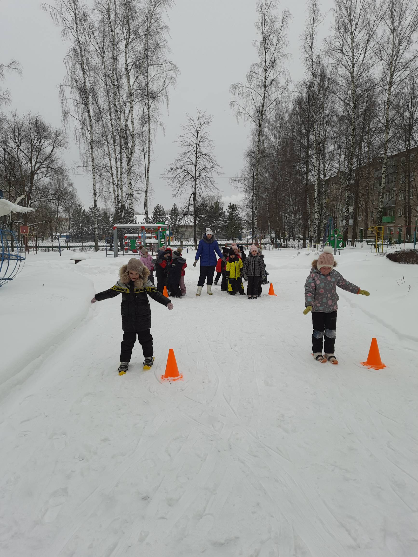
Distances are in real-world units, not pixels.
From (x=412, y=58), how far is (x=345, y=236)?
34.3ft

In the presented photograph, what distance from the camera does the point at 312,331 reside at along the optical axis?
5973 millimetres

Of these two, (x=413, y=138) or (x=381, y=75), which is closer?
(x=381, y=75)

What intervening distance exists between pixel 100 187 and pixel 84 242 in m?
19.2

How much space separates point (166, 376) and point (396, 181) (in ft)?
93.7

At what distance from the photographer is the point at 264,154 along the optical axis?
26656 mm

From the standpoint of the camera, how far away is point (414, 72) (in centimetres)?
1866

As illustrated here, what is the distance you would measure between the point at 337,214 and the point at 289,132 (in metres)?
8.67

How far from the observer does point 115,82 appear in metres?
22.3

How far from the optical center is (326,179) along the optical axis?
3114 cm

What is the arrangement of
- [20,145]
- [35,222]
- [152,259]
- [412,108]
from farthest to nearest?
1. [35,222]
2. [20,145]
3. [412,108]
4. [152,259]

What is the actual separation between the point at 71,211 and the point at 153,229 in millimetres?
14327

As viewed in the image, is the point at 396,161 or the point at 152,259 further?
the point at 396,161

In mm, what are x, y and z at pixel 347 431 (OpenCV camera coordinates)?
(1252, 1378, 2871)

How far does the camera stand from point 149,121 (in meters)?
24.8

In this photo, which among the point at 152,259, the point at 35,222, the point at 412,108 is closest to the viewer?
the point at 152,259

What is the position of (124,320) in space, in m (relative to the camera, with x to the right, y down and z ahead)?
(-1.15, 0.57, 4.34)

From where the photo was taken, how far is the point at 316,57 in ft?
67.5

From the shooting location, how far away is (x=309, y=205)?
36281mm

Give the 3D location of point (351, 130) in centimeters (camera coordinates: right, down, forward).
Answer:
(875, -911, 1956)

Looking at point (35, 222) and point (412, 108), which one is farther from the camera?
point (35, 222)

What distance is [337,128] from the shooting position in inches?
937

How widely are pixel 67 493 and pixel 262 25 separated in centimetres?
2719
